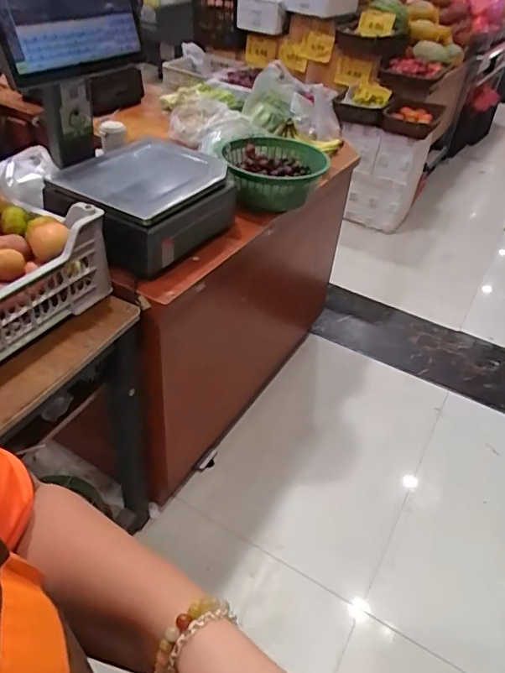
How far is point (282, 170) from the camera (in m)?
1.32
